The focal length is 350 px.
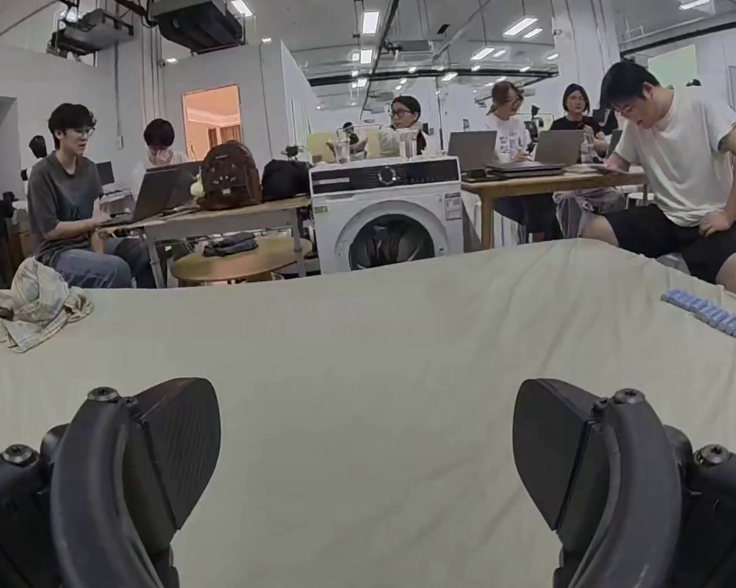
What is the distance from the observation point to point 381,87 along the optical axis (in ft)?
22.75

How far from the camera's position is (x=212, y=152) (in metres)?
1.24

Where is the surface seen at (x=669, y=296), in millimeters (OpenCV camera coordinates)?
(624, 40, 567)

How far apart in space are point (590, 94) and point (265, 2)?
22.243ft

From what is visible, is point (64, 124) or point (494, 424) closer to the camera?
point (494, 424)

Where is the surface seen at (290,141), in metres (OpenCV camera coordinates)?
(-1.393, -2.660, 5.731)

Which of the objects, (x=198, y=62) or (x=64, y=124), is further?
(x=198, y=62)

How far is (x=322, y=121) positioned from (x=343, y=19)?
2.40 meters

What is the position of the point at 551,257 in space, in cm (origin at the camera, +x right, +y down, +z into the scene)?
(50.4, -8.4, 88.4)

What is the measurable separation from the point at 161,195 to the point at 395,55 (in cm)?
752.3

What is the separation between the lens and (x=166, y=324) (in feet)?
2.40

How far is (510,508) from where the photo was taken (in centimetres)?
28.7

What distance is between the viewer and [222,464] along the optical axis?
0.37 m

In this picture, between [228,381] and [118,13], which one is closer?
[228,381]

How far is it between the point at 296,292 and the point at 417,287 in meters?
0.30

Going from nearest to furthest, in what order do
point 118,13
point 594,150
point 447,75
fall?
point 594,150, point 118,13, point 447,75

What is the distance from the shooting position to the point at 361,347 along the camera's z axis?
60.5 cm

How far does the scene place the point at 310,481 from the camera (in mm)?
352

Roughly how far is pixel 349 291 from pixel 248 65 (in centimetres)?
603.5

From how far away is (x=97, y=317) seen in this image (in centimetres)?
74.7

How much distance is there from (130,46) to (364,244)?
20.029 feet

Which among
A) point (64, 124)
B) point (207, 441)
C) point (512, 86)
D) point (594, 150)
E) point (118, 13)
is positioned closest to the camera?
point (207, 441)

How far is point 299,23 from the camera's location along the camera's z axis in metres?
5.88
